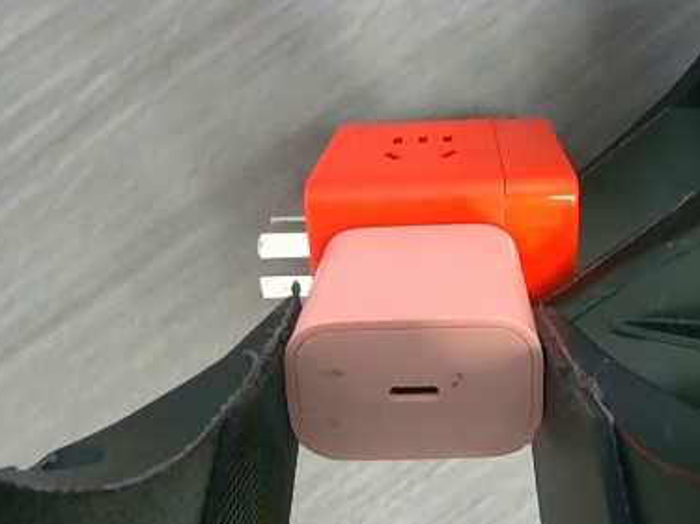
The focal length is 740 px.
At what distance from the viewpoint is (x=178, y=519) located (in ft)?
0.231

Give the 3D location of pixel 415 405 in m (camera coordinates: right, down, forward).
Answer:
(0.011, 0.024, 0.124)

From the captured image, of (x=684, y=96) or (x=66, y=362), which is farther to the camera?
(x=66, y=362)

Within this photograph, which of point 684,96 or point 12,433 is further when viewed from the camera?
point 12,433

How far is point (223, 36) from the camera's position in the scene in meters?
0.214

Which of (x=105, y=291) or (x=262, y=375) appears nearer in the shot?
(x=262, y=375)

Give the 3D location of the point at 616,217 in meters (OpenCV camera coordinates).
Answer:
(0.076, -0.013, 0.203)

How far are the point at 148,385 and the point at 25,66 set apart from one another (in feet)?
0.324

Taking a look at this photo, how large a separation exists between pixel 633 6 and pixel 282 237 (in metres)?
0.130

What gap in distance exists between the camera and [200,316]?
0.753 ft

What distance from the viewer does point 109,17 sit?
211 millimetres

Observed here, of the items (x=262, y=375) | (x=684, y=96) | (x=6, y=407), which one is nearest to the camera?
(x=262, y=375)

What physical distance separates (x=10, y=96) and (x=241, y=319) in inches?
3.57

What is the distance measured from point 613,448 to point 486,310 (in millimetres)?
41

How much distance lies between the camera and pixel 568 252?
155mm

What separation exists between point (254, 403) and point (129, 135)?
0.140 m

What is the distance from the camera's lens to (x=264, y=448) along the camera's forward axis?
0.107 metres

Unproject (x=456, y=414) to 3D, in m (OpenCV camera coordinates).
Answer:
(0.018, 0.026, 0.124)

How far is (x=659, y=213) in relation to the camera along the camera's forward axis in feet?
0.654

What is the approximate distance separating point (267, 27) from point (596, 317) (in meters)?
0.128

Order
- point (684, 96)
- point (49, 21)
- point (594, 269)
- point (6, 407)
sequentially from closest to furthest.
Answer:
point (594, 269)
point (684, 96)
point (49, 21)
point (6, 407)

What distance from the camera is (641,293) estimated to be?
14.1cm

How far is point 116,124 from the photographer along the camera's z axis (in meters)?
0.217
